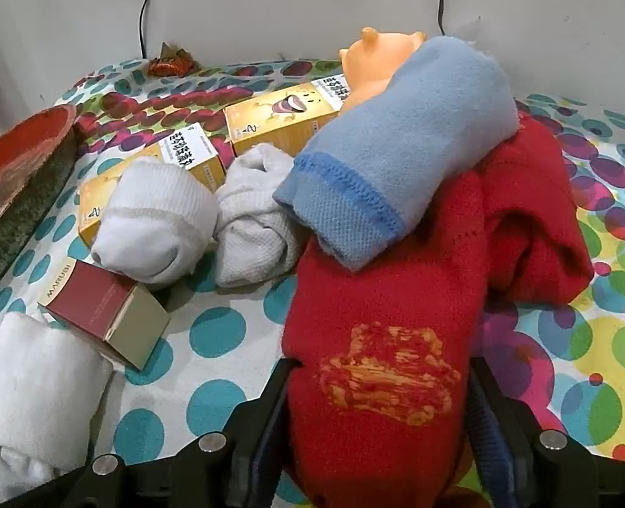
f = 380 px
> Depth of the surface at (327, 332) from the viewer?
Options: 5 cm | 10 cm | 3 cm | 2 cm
10 cm
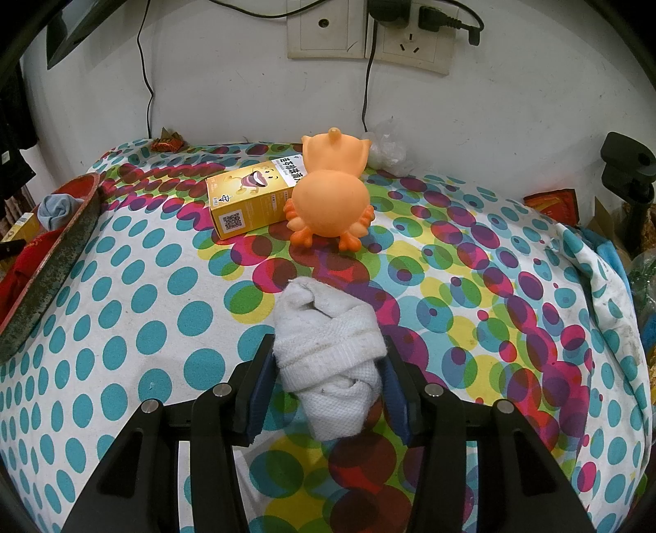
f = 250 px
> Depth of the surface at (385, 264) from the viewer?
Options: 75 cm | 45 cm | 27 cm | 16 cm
16 cm
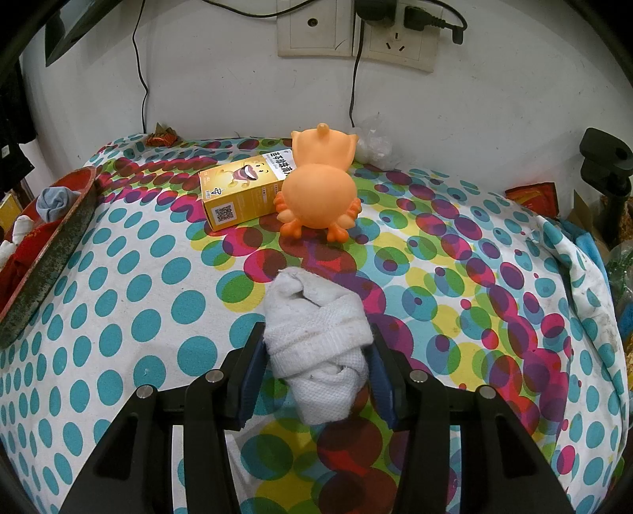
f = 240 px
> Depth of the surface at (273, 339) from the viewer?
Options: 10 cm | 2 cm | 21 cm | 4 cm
10 cm
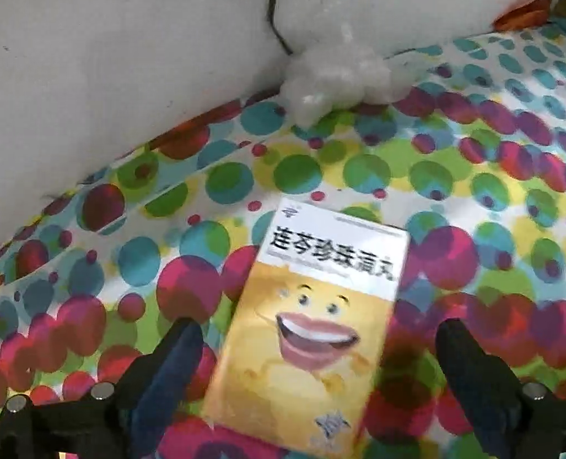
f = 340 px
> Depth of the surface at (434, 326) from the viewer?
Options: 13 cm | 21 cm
13 cm
